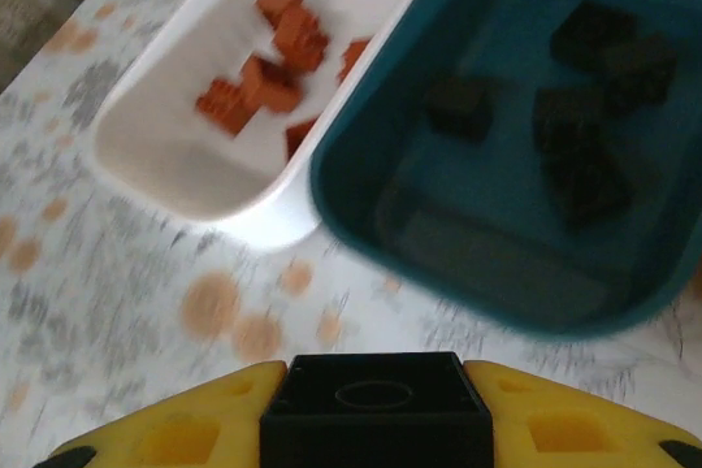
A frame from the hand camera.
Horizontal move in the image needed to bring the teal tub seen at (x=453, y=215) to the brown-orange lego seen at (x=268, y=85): left.
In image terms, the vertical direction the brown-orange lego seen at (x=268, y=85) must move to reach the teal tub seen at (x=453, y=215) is down.
